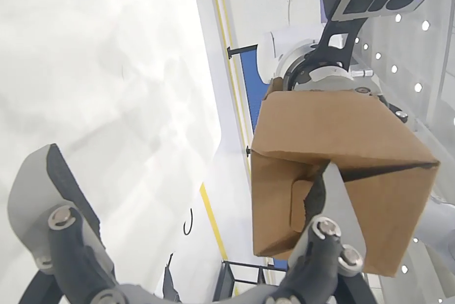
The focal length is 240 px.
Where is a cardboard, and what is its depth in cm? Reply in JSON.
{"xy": [302, 130], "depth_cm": 13.4}
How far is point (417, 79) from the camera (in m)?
4.686
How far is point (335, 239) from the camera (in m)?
0.080
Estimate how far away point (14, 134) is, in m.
0.176
